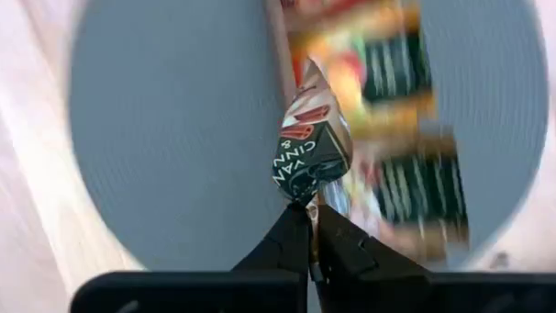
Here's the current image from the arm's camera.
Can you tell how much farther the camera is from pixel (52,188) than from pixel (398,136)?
About 57 millimetres

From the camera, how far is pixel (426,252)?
About 169 millimetres

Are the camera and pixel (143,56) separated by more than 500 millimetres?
No

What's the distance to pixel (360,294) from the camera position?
About 57 millimetres

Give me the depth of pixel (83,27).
About 228 millimetres

